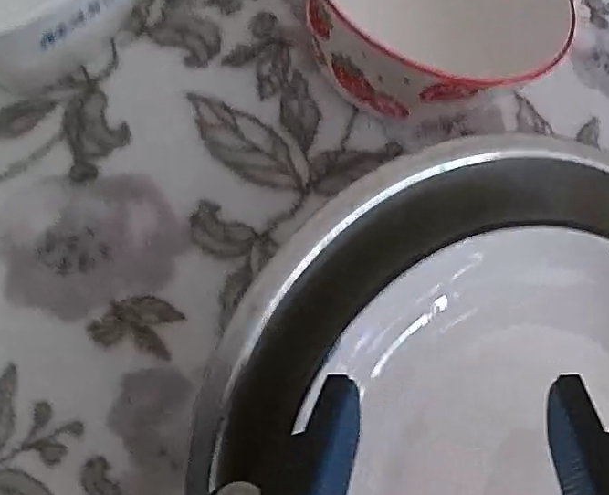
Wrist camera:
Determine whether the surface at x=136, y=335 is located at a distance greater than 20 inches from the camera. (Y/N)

N

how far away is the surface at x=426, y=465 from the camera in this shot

6.0 inches

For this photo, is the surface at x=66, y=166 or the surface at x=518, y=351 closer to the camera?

the surface at x=518, y=351

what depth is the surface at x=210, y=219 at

8.4 inches

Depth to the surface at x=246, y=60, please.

9.2 inches

